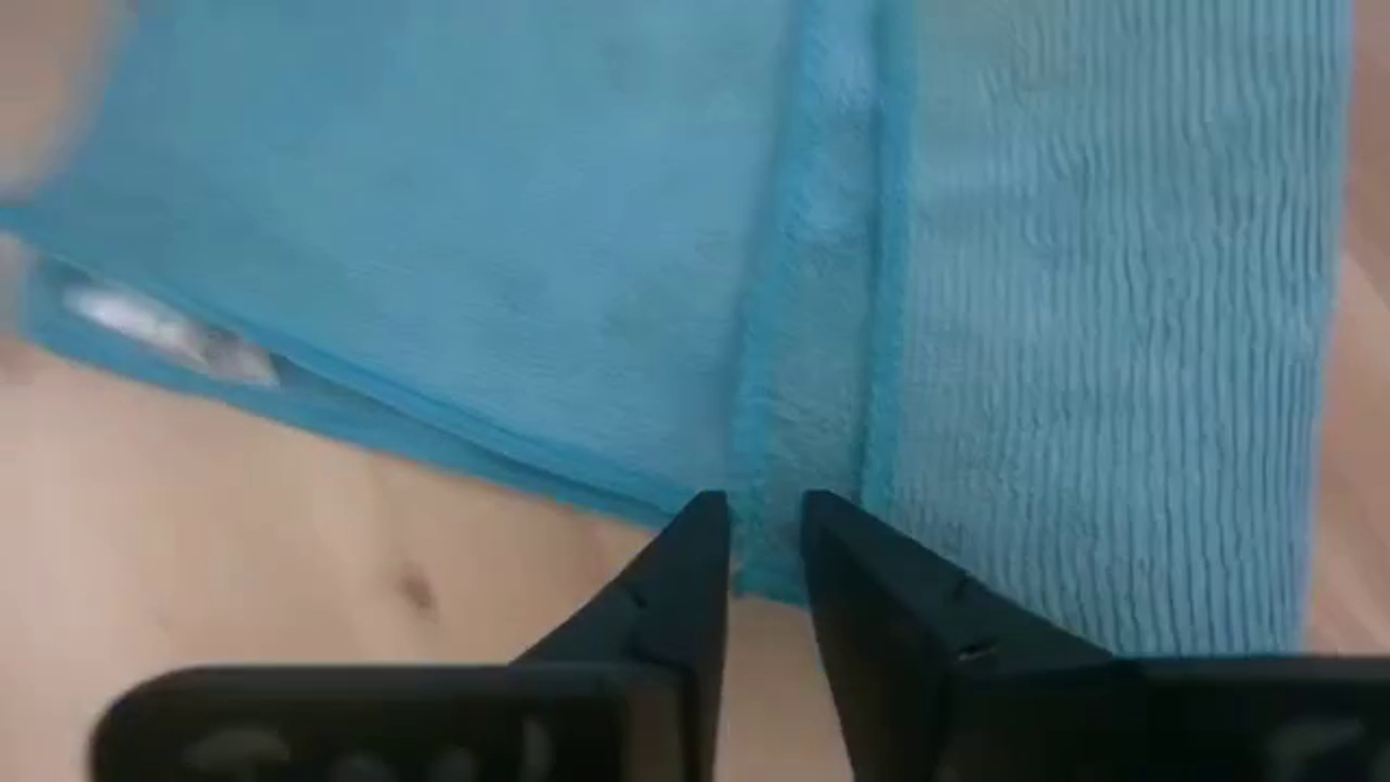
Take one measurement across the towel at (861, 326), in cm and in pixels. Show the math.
Actual size ~ 24.3 cm
Edge pixels: (27, 326), (1325, 326)
Size in pixels = 1325 - 27 = 1298 px
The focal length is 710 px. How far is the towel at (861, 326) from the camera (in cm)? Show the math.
Distance from the camera = focal length * actual size / size in pixels = 710 * 24.3 / 1298 = 13.3 cm
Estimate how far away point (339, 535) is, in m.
0.130
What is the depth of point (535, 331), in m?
0.130
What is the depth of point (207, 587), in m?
0.132
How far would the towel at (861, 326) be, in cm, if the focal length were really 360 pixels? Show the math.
Distance from the camera = focal length * actual size / size in pixels = 360 * 24.3 / 1298 = 6.7 cm
